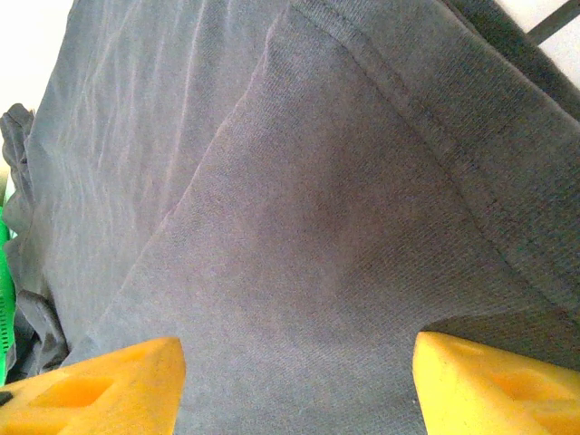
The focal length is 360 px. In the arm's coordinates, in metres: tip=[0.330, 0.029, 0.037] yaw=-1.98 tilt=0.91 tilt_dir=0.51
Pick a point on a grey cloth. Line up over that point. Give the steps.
Grey cloth: pixel (301, 185)
Spot straight below the gripper: (354, 333)
Offset right in the image ≈ -0.020 m
Offset up in the image ≈ 0.048 m
Image right, in the arm's axes = (cos(yaw), sin(yaw)) = (cos(-1.98), sin(-1.98)) = (-0.398, -0.917)
Image up, in the arm's axes = (-sin(yaw), cos(yaw)) = (0.917, -0.398)
Move = offset right · image right + offset up · image up = -0.020 · (-0.398, -0.917) + 0.048 · (0.917, -0.398) = (0.052, -0.001) m
Target = tip + move = (0.330, 0.029) + (0.052, -0.001) = (0.382, 0.028) m
Distance to move = √(0.052² + (-0.001)²) = 0.052 m
Lined up already (within 0.02 m)? 0.052 ≥ 0.02, so no
